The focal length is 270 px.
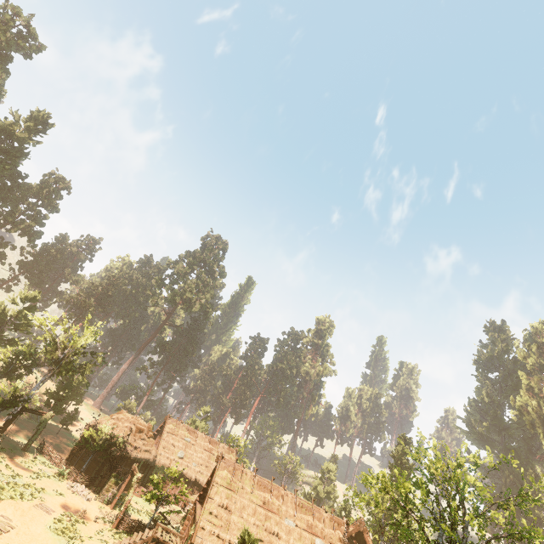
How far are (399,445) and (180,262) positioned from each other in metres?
66.1

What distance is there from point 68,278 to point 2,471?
173 feet

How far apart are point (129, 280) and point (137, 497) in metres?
56.2

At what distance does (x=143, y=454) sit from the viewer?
31797mm

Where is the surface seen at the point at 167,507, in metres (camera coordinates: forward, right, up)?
(32.06, -12.27, -27.80)

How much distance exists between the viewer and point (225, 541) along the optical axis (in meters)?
18.7

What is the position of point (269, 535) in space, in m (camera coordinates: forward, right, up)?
(20.20, -0.22, -19.60)

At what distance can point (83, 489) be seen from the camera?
998 inches

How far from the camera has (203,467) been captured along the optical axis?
37.1 metres

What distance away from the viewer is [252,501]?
21844mm

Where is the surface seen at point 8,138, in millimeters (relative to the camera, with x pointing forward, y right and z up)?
(43125, -41845, 21226)

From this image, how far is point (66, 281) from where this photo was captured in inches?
2544

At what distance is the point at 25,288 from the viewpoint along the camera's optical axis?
222 ft

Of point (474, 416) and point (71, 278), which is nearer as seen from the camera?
point (71, 278)

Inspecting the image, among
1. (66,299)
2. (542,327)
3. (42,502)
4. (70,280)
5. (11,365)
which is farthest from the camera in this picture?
(542,327)

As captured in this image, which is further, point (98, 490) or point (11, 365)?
point (11, 365)

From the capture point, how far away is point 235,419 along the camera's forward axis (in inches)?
2936

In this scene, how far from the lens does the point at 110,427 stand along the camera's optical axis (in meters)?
31.7

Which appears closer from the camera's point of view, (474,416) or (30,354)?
(30,354)

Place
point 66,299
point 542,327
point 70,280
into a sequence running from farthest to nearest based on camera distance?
1. point 542,327
2. point 70,280
3. point 66,299

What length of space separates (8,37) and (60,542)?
214 feet

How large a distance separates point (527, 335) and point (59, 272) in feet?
422

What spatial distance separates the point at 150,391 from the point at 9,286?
37660 millimetres
